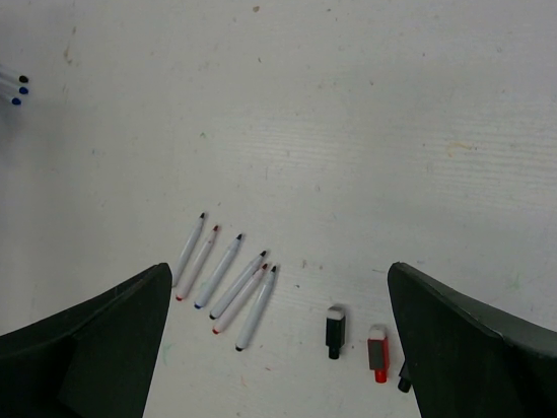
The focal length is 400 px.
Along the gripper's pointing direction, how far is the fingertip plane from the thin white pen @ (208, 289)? 9.8 centimeters
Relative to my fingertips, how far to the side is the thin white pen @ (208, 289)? left: 7.0 centimeters
